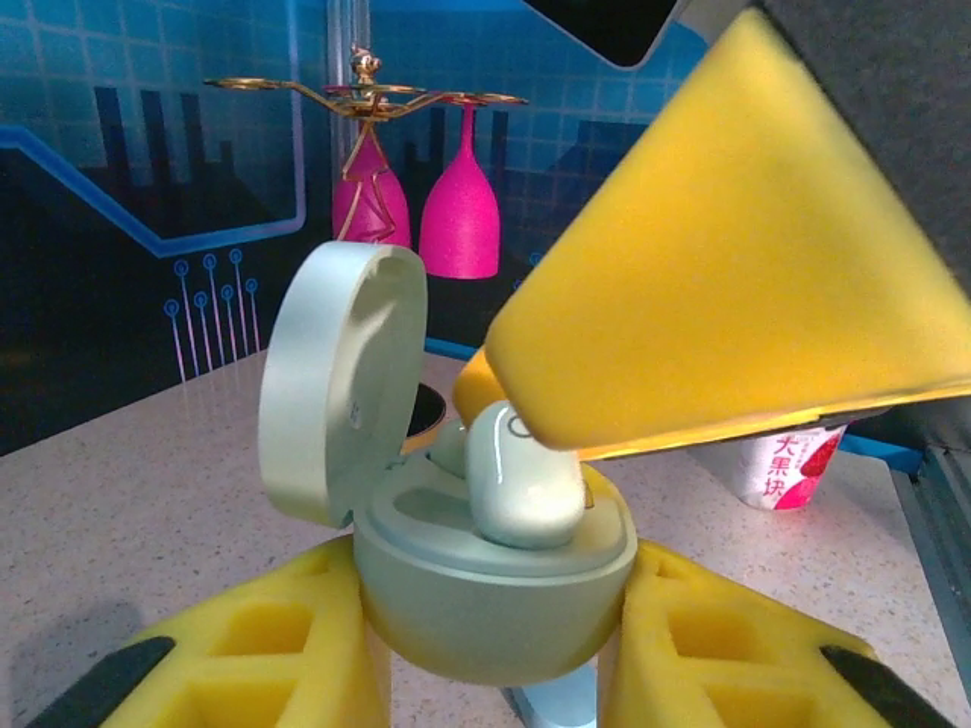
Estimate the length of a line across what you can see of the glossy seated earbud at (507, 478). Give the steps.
Actual size ~ 1.7 cm
Edges: (464, 445), (574, 530)
Size in pixels = sqrt((574 - 464)**2 + (530 - 445)**2) = 139 px
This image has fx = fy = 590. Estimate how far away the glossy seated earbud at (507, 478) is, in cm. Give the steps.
Distance from the camera = focal length * actual size / size in pixels = 590 * 1.7 / 139 = 7.2 cm
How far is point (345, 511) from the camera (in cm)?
8.0
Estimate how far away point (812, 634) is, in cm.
6.1
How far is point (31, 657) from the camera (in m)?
0.320
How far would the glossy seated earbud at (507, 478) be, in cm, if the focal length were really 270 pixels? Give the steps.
Distance from the camera = focal length * actual size / size in pixels = 270 * 1.7 / 139 = 3.3 cm
